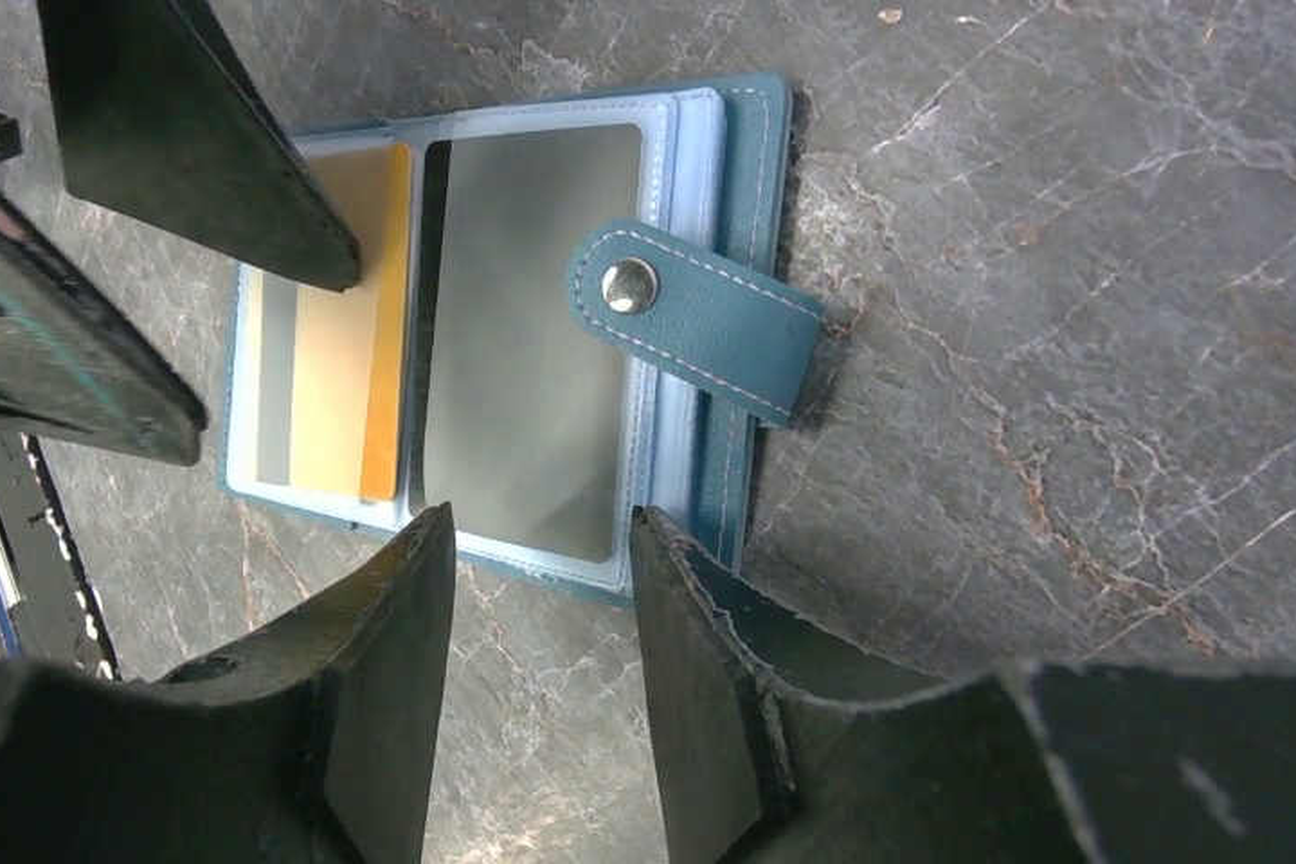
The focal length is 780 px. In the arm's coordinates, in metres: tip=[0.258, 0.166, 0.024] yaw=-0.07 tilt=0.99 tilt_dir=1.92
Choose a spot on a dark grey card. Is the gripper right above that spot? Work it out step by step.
Dark grey card: pixel (524, 378)
Where the gripper would land: (565, 517)
Offset right in the image: about -0.009 m
Offset up in the image: about 0.028 m
Image right, in the arm's axes = (cos(yaw), sin(yaw)) = (cos(-0.07), sin(-0.07)) = (0.998, -0.070)
Image up, in the arm's axes = (-sin(yaw), cos(yaw)) = (0.070, 0.998)
Move = offset right * image right + offset up * image up = -0.009 * (0.998, -0.070) + 0.028 * (0.070, 0.998) = (-0.007, 0.029) m
Target = tip + move = (0.258, 0.166) + (-0.007, 0.029) = (0.251, 0.195) m
Distance to move = sqrt((-0.007)^2 + 0.029^2) = 0.030 m
Lined up (within 0.02 m)? 0.030 >= 0.02, so no
